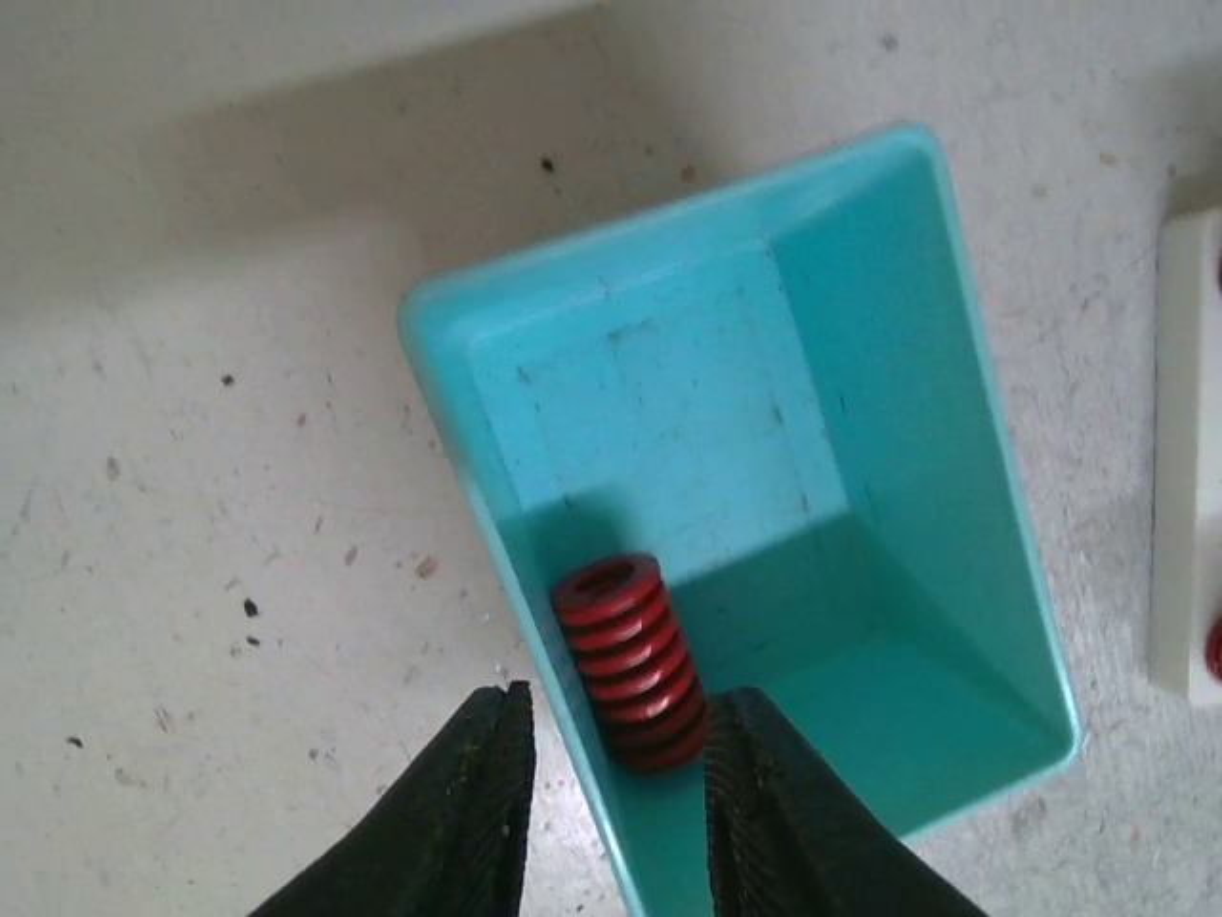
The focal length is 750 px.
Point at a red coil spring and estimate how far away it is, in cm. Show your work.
Pixel: (613, 606)
Opposite edges: (597, 562), (670, 767)
Size in pixels = √((670 - 597)² + (767 - 562)²) = 218 px
Actual size ≈ 5.6 cm
Depth = focal length × actual size / size in pixels = 750 × 5.6 / 218 = 19.3 cm
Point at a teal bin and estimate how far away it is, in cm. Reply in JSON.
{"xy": [732, 383], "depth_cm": 21.1}
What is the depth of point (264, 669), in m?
0.20
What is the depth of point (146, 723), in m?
0.20
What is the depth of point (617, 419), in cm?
20.6
